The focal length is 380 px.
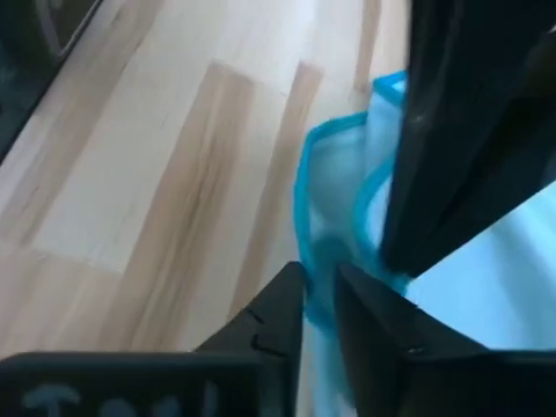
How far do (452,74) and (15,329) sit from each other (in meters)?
0.148

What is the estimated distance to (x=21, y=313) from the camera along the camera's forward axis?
0.415 feet

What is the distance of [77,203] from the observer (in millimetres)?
144

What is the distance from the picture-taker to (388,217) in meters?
0.096

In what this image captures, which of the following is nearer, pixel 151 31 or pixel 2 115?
pixel 2 115

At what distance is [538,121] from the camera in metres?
0.076

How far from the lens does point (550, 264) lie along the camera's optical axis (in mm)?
229

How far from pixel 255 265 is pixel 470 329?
120mm

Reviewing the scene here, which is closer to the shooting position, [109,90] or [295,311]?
[295,311]

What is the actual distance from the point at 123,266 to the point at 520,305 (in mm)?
211

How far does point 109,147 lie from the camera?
0.508ft

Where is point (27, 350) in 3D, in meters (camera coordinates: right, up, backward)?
(-0.083, -0.047, -0.124)

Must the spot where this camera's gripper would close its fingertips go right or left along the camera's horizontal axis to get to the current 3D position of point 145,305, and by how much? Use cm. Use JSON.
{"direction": "left", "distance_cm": 6.2}

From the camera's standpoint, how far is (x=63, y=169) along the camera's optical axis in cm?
14.5

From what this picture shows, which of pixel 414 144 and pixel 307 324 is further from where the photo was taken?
pixel 307 324

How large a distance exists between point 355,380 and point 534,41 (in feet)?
0.254

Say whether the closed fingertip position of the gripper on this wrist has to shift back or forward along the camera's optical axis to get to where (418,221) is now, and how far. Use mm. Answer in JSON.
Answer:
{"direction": "back", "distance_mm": 22}

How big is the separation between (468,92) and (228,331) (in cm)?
6.4

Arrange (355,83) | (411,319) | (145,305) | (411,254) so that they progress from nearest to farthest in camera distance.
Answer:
(411,319)
(411,254)
(145,305)
(355,83)

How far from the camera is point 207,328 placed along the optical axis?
0.484 feet

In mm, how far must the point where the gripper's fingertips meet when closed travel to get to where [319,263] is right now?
59

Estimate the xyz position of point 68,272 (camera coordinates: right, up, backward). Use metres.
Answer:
(-0.076, -0.023, -0.136)

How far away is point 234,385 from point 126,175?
0.136 m

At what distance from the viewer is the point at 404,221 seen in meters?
0.088

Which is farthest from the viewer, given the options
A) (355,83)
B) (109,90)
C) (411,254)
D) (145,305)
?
(355,83)

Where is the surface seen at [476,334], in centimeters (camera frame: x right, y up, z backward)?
(10.3, -6.5, -19.3)

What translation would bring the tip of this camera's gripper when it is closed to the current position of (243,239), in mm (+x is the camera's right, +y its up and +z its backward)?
(-26, 6, -55)
